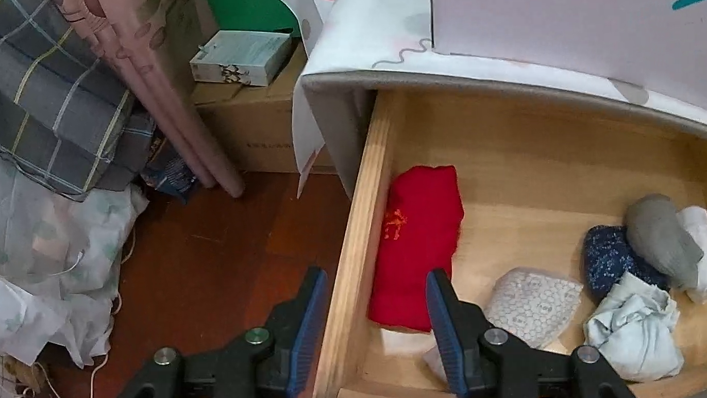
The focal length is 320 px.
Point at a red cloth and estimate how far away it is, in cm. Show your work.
Pixel: (425, 212)
Edge pixels: (402, 326), (433, 167)
Apparent span = √((433 − 402)² + (326 − 167)²) = 162 px
Physical span ≈ 11.7 cm
Distance from the camera = focal length × physical span ÷ apparent span = 320 × 11.7 ÷ 162 = 23.1 cm
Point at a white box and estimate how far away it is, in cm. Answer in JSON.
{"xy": [236, 56], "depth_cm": 52.5}
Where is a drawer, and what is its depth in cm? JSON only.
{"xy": [545, 170], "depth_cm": 28.2}
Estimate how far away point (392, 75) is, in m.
0.169
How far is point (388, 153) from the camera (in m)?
0.237
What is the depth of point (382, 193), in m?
0.226
